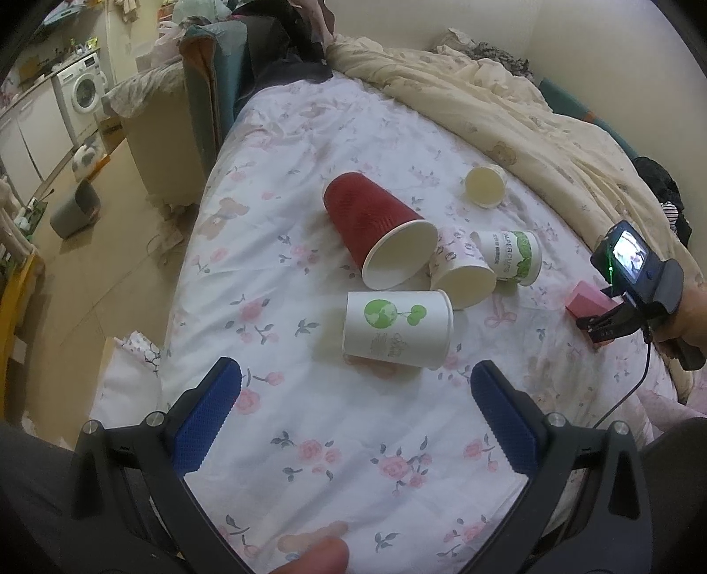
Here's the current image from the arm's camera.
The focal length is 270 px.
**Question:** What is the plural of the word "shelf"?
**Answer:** The plural of "shelf" is "shelves".

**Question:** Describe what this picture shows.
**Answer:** Several paper cups lie on a bed with a floral sheet, seen between the dark jaws of a gripper, while a hand on the right holds another gripper-like device with a small screen.

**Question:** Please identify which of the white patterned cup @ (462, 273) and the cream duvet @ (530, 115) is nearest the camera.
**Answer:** The white patterned cup

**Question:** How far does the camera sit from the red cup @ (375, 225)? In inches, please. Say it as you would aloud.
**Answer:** Nine inches

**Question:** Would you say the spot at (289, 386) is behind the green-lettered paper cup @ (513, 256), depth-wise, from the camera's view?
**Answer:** No

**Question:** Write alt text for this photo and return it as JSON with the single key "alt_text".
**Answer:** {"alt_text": "Paper cups scattered on a floral bedsheet in front of a gripper's open jaws, with a cream duvet behind them and a hand holding a device on the right."}

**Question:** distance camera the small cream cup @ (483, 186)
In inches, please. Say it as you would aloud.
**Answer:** Fifteen inches

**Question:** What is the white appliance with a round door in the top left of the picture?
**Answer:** A washing machine

